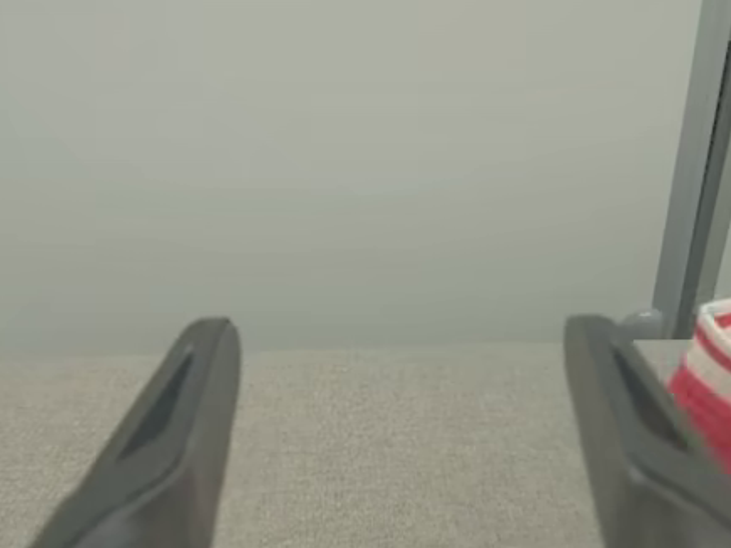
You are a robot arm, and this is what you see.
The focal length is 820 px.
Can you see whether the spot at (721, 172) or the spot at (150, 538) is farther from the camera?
the spot at (721, 172)
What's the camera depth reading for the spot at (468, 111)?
Approximately 69.2 cm.
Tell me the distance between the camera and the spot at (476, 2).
Somewhere near 65.4 cm.
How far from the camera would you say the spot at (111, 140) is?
It's 69.1 cm away.
